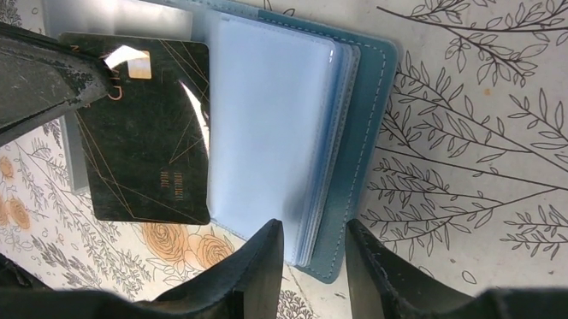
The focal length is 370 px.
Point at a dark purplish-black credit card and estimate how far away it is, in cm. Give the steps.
Location: (146, 130)
Endpoints: (79, 129), (201, 129)
Span in the image = 201 - 79 = 122 px
True span ~ 5.3 cm
Distance from the camera = focal length * true span / span in the image = 370 * 5.3 / 122 = 16.1 cm
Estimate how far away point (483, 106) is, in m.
0.12
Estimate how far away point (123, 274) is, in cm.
25.1
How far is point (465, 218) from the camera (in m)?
0.13
